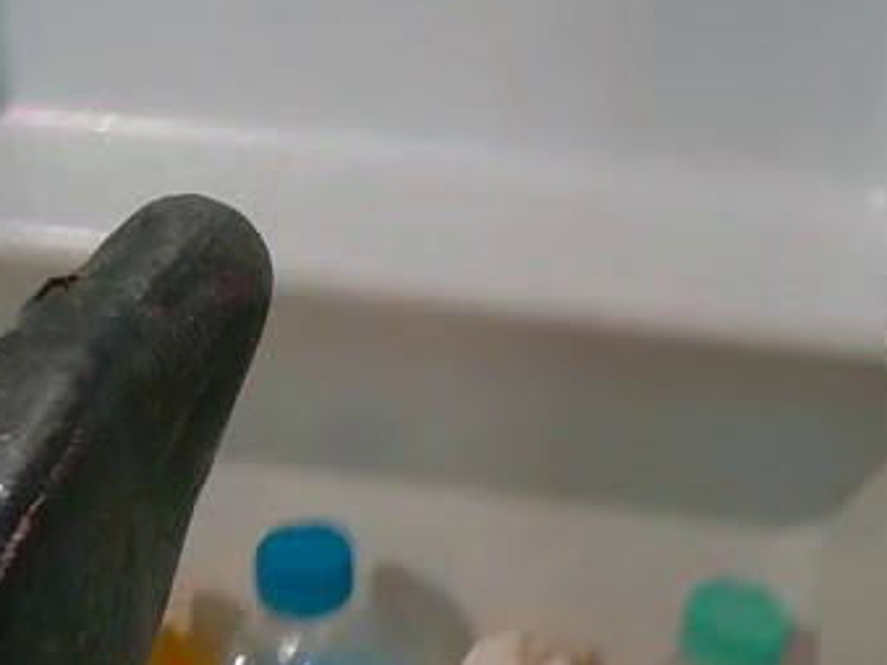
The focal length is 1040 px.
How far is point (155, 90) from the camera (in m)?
0.261
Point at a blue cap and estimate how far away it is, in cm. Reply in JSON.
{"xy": [304, 561], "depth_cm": 27.3}
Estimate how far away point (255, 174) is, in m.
0.248
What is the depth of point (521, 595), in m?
0.291
